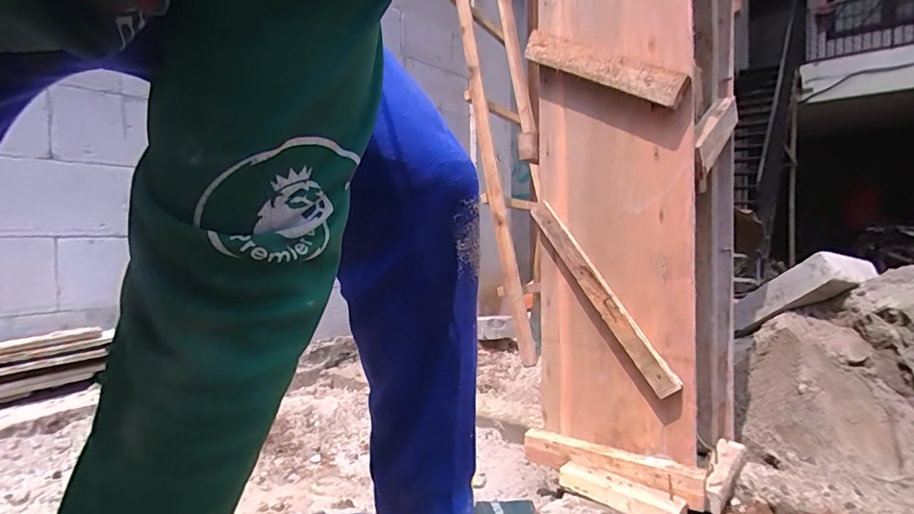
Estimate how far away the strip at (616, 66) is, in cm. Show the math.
Endpoints: (526, 46), (683, 91)
Actual span ~ 30.2 cm
Span in pixels = sqrt((683 - 526)**2 + (91 - 46)**2) = 163 px
Focal length ~ 470 px
Depth = focal length * actual span / span in pixels = 470 * 30.2 / 163 = 87.1 cm
